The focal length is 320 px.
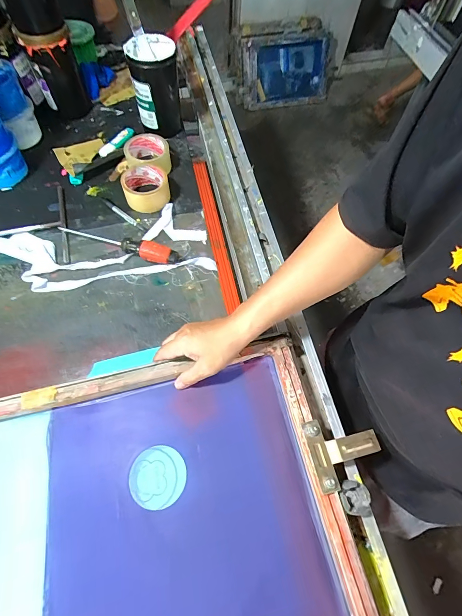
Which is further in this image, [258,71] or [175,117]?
[258,71]

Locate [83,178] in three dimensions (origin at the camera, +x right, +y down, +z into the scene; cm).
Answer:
(-30.8, -26.9, 66.9)

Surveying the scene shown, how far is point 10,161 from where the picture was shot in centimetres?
63.2

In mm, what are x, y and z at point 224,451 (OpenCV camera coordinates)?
(-8, 200, 449)

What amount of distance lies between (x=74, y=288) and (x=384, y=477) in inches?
23.35

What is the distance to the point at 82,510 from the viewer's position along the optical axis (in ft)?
1.342

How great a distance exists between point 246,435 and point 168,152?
603 millimetres

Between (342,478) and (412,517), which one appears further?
(412,517)

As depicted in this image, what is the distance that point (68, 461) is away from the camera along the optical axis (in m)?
0.436

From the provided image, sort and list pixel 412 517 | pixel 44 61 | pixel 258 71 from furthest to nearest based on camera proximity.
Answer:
pixel 258 71 → pixel 44 61 → pixel 412 517

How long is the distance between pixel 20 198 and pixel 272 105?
2.179 meters

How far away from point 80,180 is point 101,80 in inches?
11.27

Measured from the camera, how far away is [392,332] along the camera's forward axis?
14.92 inches

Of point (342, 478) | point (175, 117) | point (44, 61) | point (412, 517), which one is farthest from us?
point (175, 117)

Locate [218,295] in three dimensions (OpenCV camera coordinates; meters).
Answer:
(-0.022, -0.022, 0.583)

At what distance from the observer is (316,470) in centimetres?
40.3

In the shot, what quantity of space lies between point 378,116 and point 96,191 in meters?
2.098

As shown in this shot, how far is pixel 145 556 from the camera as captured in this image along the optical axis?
39.6 cm

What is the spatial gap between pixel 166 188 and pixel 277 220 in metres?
1.221

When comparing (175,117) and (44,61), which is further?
(175,117)

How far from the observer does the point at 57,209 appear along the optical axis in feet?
2.085

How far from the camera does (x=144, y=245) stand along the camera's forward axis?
580 millimetres

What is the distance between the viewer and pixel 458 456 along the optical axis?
28.2cm
